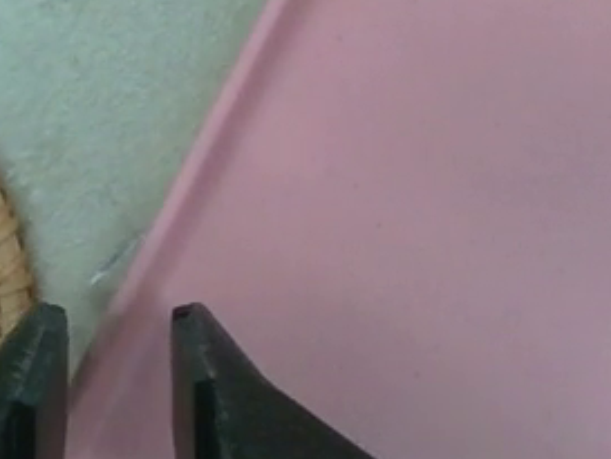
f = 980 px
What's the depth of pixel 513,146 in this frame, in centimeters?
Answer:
That's 16.4 centimeters.
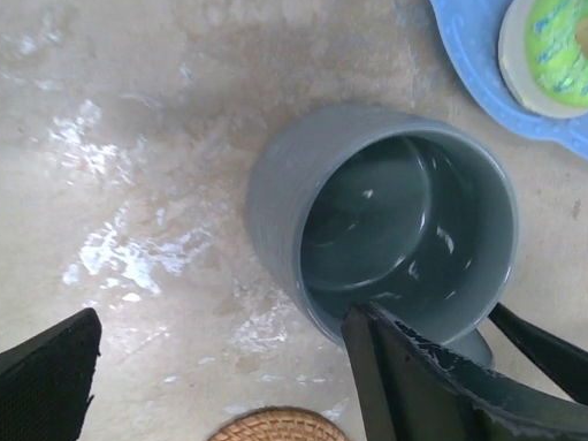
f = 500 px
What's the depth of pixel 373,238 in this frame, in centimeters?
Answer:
That's 25.7 centimeters.
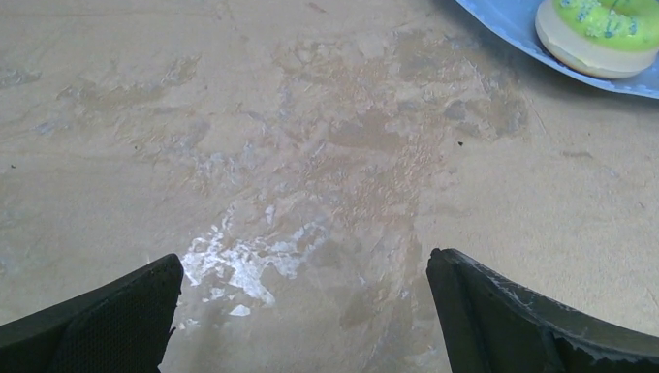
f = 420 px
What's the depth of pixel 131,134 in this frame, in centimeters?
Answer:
That's 21.1 centimeters.
